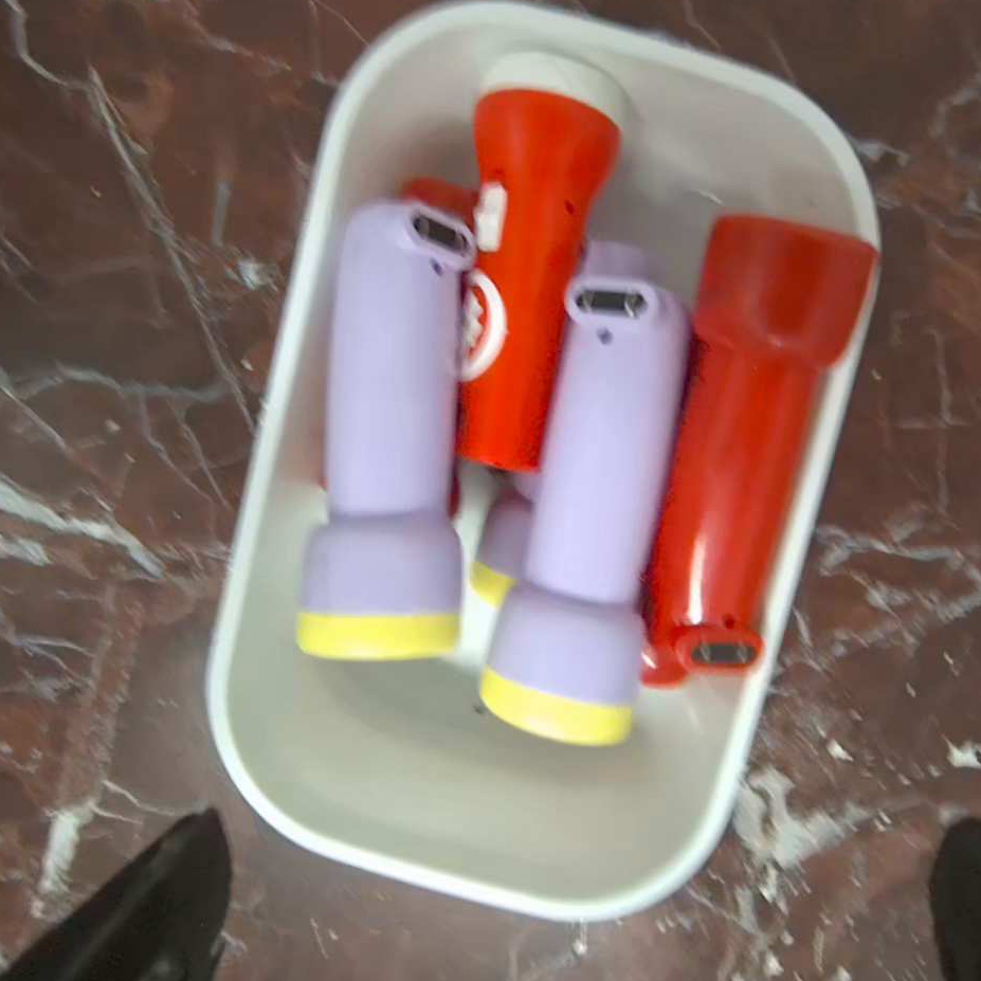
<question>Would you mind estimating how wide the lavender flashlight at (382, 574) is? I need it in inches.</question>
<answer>1.4 inches.</answer>
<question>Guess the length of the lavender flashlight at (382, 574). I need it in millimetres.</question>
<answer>120 millimetres.</answer>
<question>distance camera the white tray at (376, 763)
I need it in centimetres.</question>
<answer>25.8 centimetres.</answer>
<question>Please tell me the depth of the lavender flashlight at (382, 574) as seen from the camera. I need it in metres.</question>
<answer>0.190 metres.</answer>
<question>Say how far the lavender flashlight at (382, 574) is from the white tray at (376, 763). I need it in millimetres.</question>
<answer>104 millimetres.</answer>
